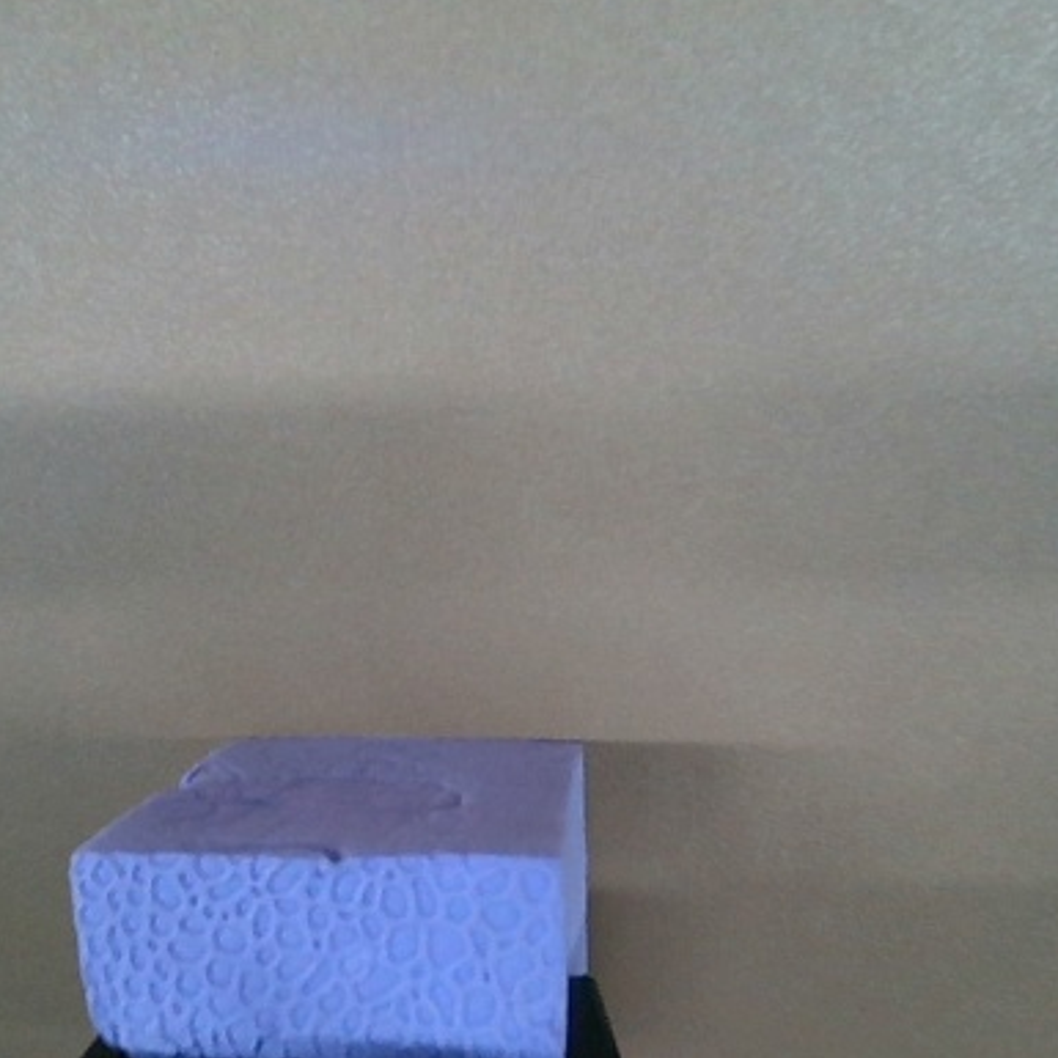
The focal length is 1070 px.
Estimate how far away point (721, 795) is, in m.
0.17
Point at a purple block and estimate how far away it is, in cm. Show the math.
Location: (333, 932)
Opposite edges: (92, 1012), (564, 1012)
Apparent size = 564 - 92 = 472 px
Real size ≈ 5.8 cm
Depth = focal length · real size / apparent size = 1070 · 5.8 / 472 = 13.1 cm
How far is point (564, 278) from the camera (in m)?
0.15
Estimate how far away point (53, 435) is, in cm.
16.9
